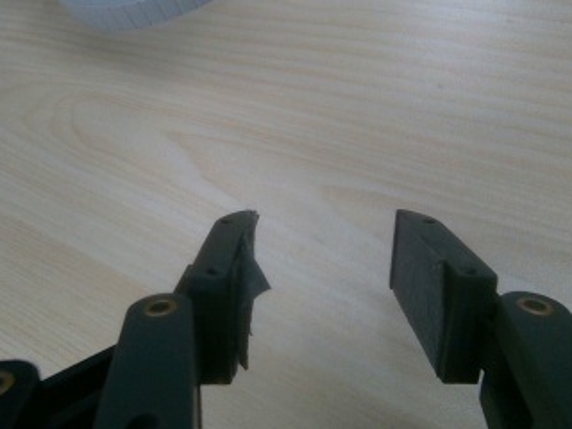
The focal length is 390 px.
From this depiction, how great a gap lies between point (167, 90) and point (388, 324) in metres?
0.16

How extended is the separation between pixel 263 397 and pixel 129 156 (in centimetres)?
12.9

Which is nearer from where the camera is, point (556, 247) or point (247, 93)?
point (556, 247)

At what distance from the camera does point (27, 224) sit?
0.617 feet

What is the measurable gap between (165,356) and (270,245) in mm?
97

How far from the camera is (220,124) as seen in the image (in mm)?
185

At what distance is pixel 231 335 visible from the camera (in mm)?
75

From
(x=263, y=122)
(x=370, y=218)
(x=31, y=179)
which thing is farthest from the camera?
(x=31, y=179)

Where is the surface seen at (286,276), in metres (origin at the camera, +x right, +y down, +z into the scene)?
(0.000, 0.023, 0.146)

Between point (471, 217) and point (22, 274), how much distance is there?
0.19m

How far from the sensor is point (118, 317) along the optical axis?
0.510 ft

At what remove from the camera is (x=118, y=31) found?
0.24 meters

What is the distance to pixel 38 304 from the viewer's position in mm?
167

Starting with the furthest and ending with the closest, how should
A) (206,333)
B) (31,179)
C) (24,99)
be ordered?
(24,99) → (31,179) → (206,333)

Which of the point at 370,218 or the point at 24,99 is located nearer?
the point at 370,218

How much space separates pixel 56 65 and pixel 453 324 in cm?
26.3

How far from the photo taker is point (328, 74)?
7.17 inches

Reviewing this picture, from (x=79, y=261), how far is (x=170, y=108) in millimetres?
86

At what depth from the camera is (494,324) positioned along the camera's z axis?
69mm

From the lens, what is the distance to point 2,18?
0.28 metres

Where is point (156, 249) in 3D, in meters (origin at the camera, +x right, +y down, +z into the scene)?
(-0.055, 0.015, 0.165)

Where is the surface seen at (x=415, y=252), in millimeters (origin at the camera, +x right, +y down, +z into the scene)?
(29, 9, 87)
